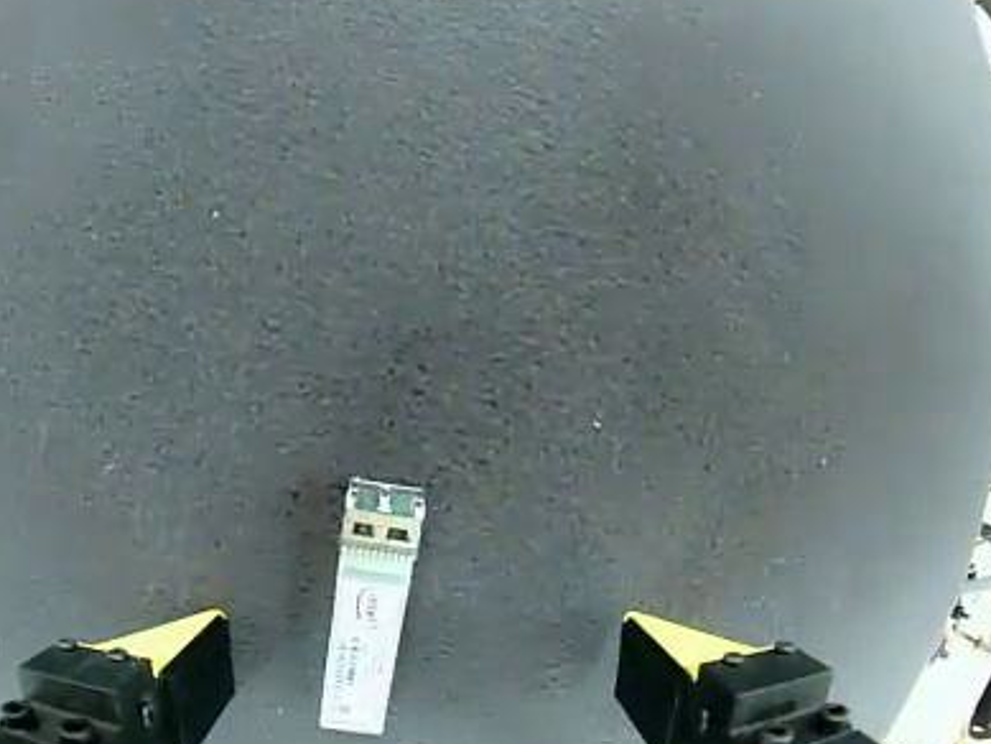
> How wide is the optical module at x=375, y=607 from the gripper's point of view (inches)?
0.5 in
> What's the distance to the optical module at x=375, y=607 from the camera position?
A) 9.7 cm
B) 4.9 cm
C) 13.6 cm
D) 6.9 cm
A)
